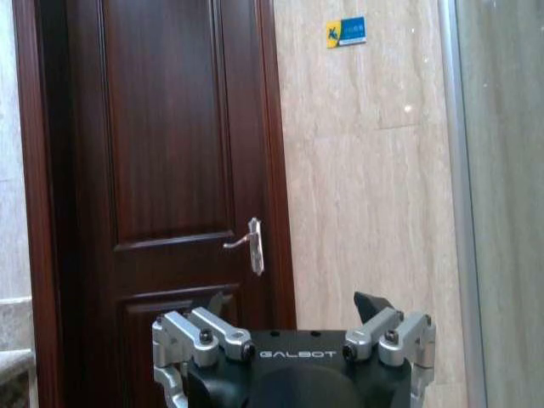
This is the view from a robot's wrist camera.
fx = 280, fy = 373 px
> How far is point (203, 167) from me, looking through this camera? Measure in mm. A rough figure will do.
955
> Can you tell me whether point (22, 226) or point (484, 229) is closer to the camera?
point (484, 229)
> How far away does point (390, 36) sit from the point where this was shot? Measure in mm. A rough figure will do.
836
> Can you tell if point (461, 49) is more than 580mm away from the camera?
yes
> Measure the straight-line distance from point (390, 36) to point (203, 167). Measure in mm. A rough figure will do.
681
